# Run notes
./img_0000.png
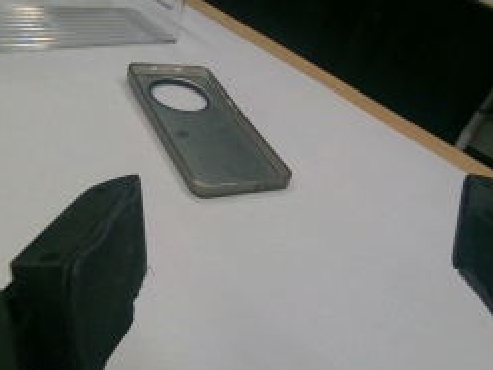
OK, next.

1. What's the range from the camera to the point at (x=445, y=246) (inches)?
The point at (x=445, y=246) sits 12.4 inches from the camera.
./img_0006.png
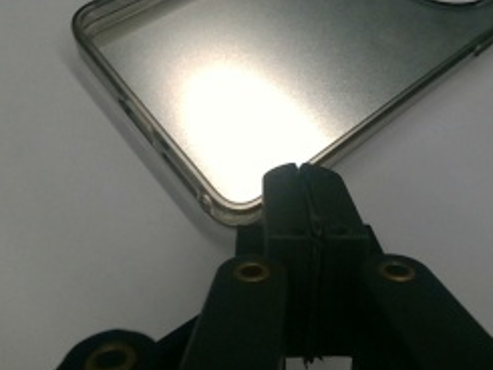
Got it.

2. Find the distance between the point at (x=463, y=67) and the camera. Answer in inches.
The distance between the camera and the point at (x=463, y=67) comes out to 5.5 inches.
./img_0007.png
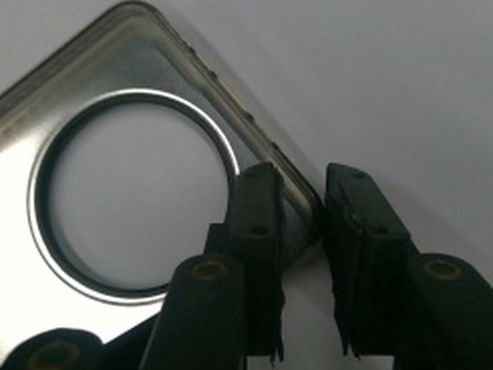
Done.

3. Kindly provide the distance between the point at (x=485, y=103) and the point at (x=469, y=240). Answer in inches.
The real-world distance between the point at (x=485, y=103) and the point at (x=469, y=240) is approximately 1.5 inches.
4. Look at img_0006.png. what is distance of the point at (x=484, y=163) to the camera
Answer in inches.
The distance between the lens and the point at (x=484, y=163) is 5.0 inches.
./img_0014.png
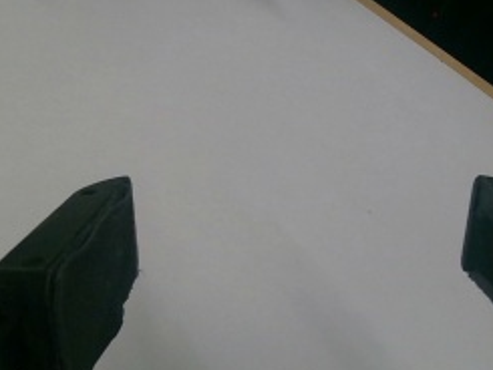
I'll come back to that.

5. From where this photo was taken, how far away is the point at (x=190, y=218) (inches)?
Measured from the camera, the point at (x=190, y=218) is 7.4 inches away.
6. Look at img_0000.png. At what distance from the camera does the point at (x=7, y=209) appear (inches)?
The depth of the point at (x=7, y=209) is 9.2 inches.
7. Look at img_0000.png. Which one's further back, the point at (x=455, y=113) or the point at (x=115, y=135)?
Of the pair the point at (x=455, y=113) and the point at (x=115, y=135), the one farther out is the point at (x=455, y=113).
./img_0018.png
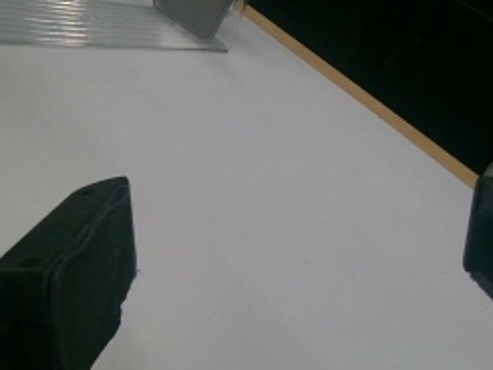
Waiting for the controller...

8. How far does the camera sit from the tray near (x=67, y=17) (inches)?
The depth of the tray near (x=67, y=17) is 14.8 inches.
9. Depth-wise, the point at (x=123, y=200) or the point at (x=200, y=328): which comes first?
Comparing how far the point at (x=123, y=200) and the point at (x=200, y=328) are from the camera, the nearer is the point at (x=123, y=200).
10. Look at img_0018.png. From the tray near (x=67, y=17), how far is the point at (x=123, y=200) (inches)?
The 3D distance between the tray near (x=67, y=17) and the point at (x=123, y=200) comes to 13.7 inches.
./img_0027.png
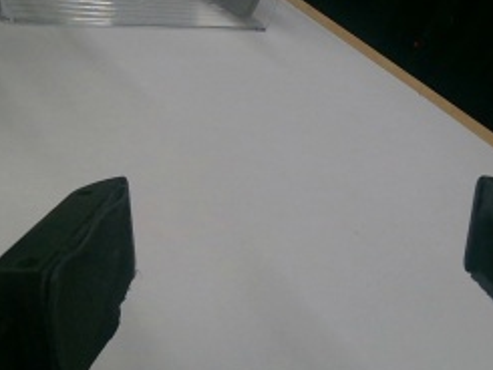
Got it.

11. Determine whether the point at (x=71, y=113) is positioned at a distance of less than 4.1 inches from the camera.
No
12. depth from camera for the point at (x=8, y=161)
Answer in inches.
The photo places the point at (x=8, y=161) at a depth of 8.4 inches.
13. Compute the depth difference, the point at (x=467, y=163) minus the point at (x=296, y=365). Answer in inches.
The extra depth of the point at (x=467, y=163) over the point at (x=296, y=365) is 7.5 inches.
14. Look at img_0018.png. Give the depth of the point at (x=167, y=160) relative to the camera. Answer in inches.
The point at (x=167, y=160) is at a depth of 11.2 inches.
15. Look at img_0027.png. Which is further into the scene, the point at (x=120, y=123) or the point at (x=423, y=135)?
Between the point at (x=120, y=123) and the point at (x=423, y=135), the more distant from the lens is the point at (x=423, y=135).
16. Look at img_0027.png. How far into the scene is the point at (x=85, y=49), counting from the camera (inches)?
Measured from the camera, the point at (x=85, y=49) is 12.2 inches away.
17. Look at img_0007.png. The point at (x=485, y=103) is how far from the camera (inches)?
The point at (x=485, y=103) sits 4.5 inches from the camera.
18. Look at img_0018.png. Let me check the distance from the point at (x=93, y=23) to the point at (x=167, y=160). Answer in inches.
The vector from the point at (x=93, y=23) to the point at (x=167, y=160) has a length of 7.3 inches.
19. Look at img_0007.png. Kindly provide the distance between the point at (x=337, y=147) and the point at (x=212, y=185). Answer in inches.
Measured point to point, the point at (x=337, y=147) and the point at (x=212, y=185) are 1.4 inches apart.
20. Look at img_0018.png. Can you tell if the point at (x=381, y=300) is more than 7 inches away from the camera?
Yes
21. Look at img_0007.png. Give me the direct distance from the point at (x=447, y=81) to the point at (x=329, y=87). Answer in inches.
The point at (x=447, y=81) and the point at (x=329, y=87) sit about 1.3 inches from each other.
